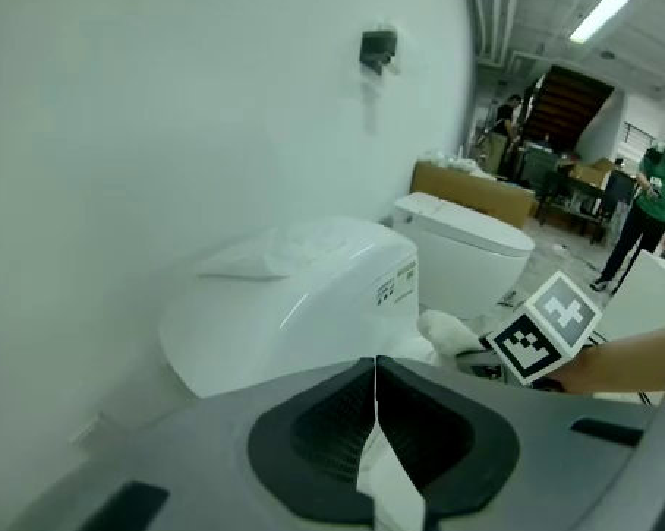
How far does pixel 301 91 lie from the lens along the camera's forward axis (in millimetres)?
431

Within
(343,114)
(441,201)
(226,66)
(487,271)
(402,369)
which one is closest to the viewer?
(402,369)

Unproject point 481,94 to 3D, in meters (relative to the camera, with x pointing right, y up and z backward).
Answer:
(3.075, 3.697, -3.298)

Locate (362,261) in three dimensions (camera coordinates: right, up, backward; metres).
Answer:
(0.036, 0.005, -0.264)

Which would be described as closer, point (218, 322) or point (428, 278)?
point (218, 322)

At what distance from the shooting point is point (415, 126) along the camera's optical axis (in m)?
1.104

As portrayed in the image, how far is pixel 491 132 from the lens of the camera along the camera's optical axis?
9.818ft

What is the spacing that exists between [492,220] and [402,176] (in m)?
0.578

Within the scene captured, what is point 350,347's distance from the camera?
11.81 inches

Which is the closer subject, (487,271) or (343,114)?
(343,114)

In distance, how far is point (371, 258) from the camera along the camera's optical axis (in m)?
0.279

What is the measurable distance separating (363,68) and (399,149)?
1.797 ft

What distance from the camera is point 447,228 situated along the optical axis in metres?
0.842

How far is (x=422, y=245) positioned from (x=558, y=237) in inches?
114.93

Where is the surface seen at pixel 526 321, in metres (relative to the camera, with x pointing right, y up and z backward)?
(0.167, -0.053, -0.149)

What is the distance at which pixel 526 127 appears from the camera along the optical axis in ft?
9.721

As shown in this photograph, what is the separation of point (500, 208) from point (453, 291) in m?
0.705

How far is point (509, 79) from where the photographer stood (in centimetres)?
271.8

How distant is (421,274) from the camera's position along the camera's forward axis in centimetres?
103.4

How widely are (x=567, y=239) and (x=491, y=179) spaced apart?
250.2cm

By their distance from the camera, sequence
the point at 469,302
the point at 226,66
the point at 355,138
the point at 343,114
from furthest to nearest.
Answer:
1. the point at 469,302
2. the point at 355,138
3. the point at 343,114
4. the point at 226,66

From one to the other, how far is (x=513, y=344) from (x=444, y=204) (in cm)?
108.6
